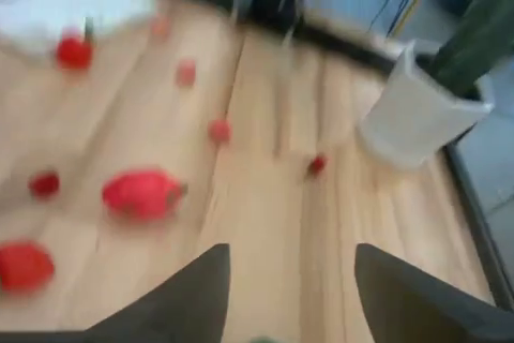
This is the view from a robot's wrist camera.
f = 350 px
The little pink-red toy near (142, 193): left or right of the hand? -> left
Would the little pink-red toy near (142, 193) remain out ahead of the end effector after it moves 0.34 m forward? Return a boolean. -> false
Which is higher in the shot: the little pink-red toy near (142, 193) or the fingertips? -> the little pink-red toy near (142, 193)
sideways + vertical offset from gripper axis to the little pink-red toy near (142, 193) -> 0.121 m to the left and 0.053 m down
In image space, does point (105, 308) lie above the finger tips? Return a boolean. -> false
